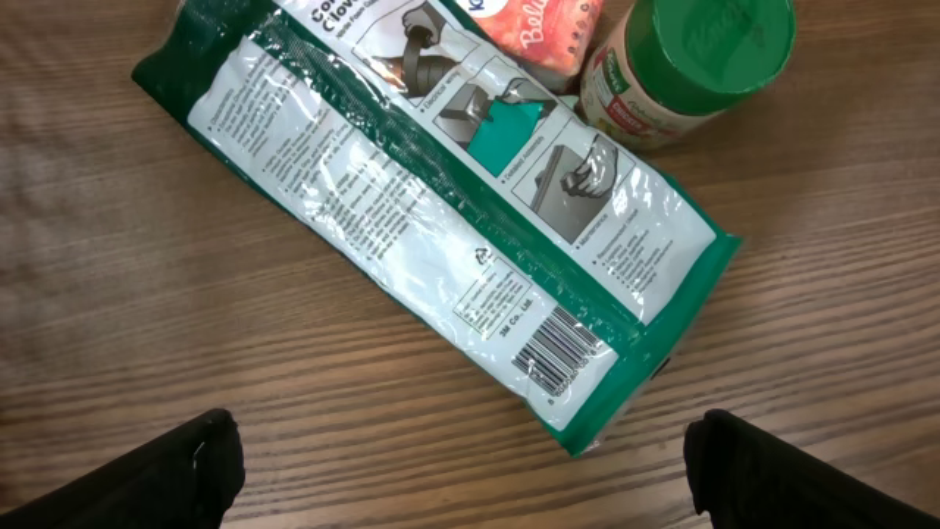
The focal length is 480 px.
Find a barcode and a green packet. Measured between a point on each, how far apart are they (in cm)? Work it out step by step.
Barcode: pixel (552, 357), depth ≈ 23.1 cm
Green packet: pixel (544, 247), depth ≈ 22.4 cm
Difference in the image plane ≈ 5.3 cm
Depth difference = 23.1 − 22.4 = 0.7 cm
Straight-line distance = √(difference in the image plane² + depth difference²) = √(5.3² + 0.7²) = 5.3 cm
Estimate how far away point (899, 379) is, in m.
0.295
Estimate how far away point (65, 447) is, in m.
0.229
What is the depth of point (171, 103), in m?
0.227
